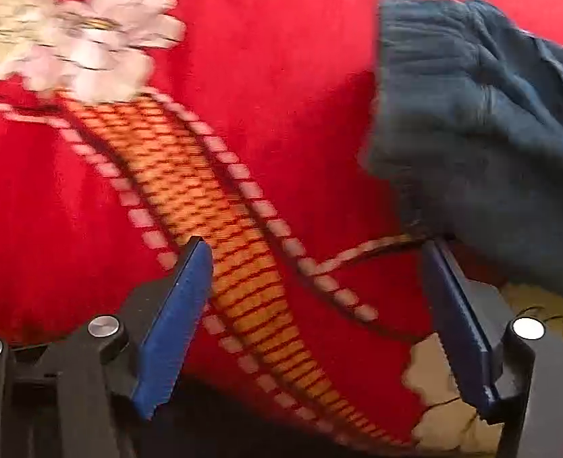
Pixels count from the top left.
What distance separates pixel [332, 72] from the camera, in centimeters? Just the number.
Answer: 19.3
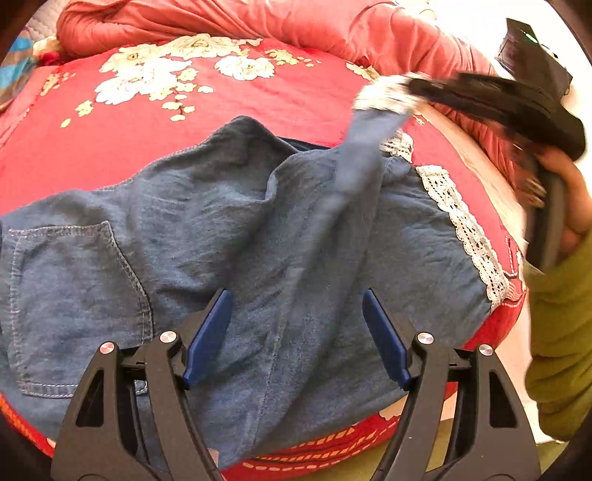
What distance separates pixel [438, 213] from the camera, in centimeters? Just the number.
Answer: 21.3
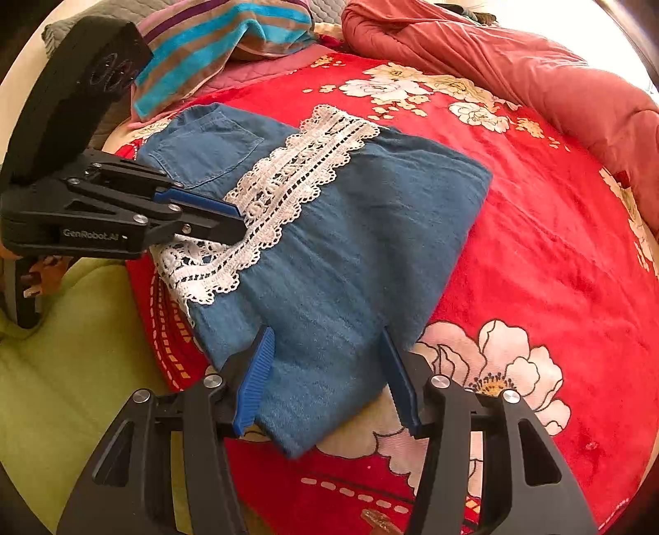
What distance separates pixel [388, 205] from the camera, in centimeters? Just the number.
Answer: 14.6
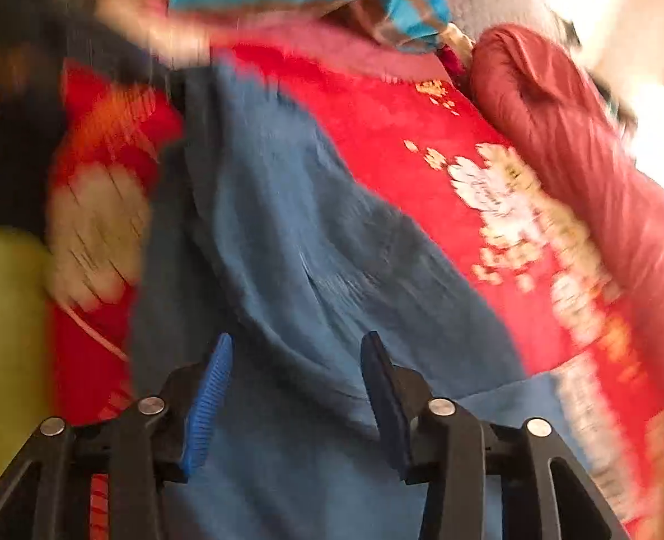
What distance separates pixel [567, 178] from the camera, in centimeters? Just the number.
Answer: 55.3
